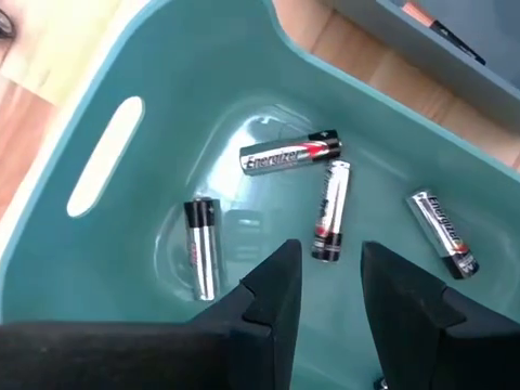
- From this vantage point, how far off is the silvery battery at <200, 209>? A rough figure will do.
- It's about 170 mm away.
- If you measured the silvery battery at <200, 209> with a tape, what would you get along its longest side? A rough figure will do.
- I make the silvery battery at <200, 209> about 51 mm.
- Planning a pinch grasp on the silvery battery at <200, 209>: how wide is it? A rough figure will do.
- Maybe 13 mm.
